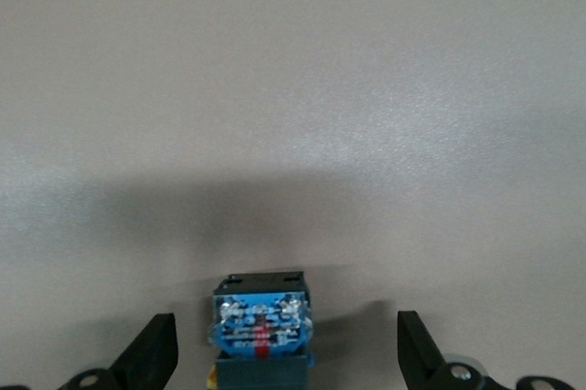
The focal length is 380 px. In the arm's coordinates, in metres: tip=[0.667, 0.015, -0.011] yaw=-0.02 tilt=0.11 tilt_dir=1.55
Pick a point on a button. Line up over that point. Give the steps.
Button: at (261, 329)
Going straight down, the gripper lands at: (287, 318)
Error right in the picture ≈ -0.007 m
Error up in the picture ≈ 0.008 m (as if seen from straight overhead; perspective puts the point's pixel below the landing spot)
Picture right, in the arm's axes = (cos(yaw), sin(yaw)) = (cos(-0.02), sin(-0.02)) = (1.000, -0.020)
Picture up, in the arm's axes = (-sin(yaw), cos(yaw)) = (0.020, 1.000)
Move = error right × picture right + error up × picture up = -0.007 × (1.000, -0.020) + 0.008 × (0.020, 1.000) = (-0.007, 0.008) m
New position = tip + move = (0.667, 0.015) + (-0.007, 0.008) = (0.660, 0.023) m
Distance to move = √((-0.007)² + 0.008²) = 0.011 m
Lined up before moving (within 0.02 m)? 0.011 < 0.02, so yes
